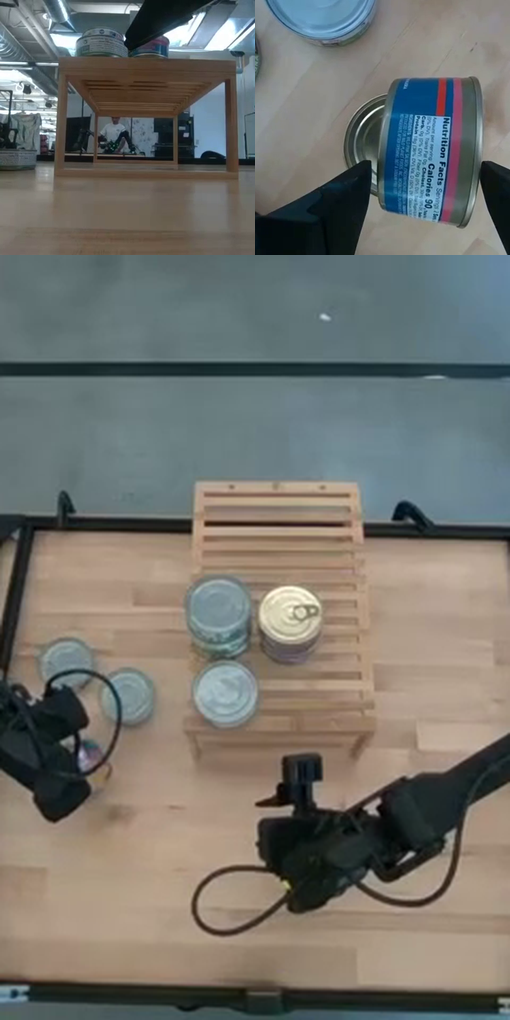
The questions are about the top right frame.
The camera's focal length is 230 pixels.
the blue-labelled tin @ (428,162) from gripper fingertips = 0.014 metres
